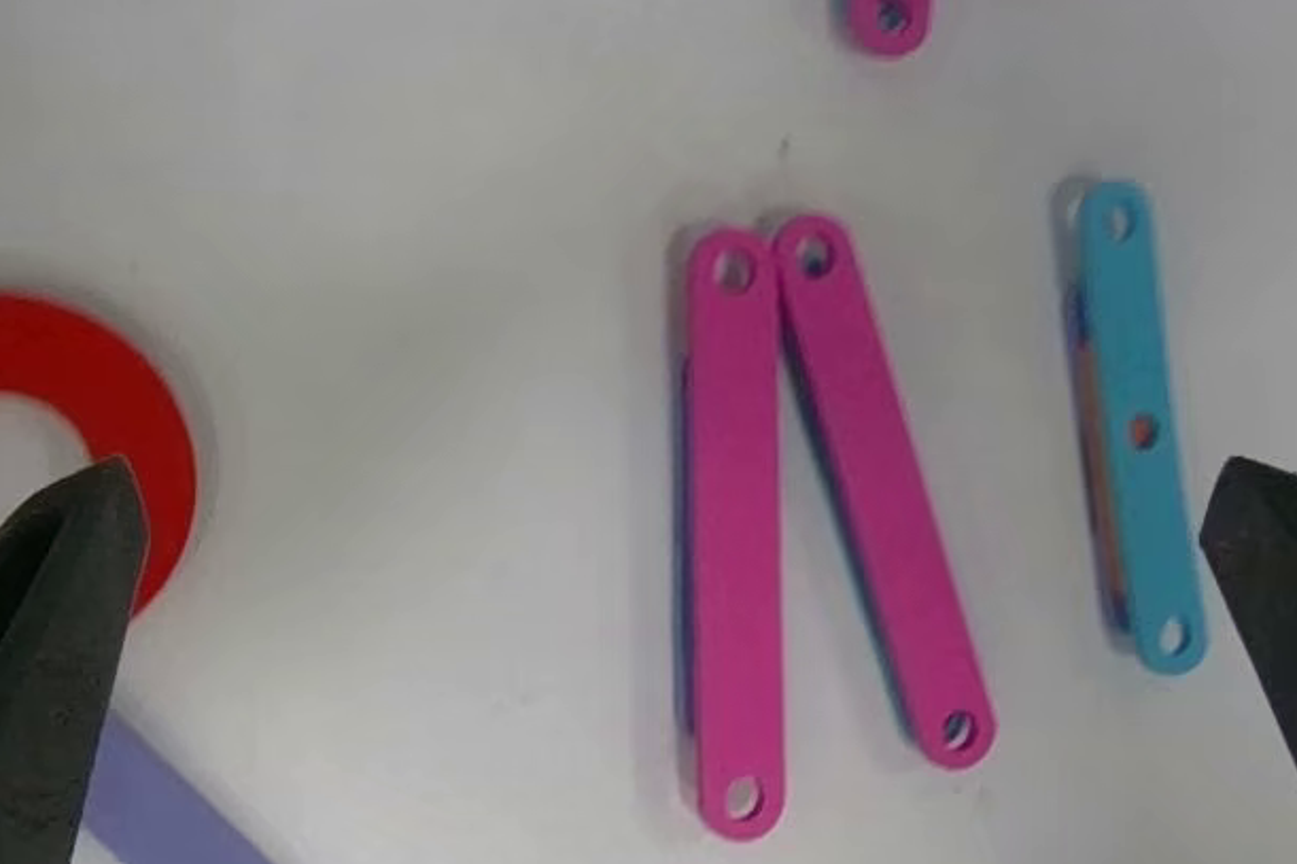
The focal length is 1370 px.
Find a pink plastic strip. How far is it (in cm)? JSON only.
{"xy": [822, 283], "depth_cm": 29.6}
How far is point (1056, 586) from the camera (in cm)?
33.2
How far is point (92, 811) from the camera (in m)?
0.26
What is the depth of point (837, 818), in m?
0.31
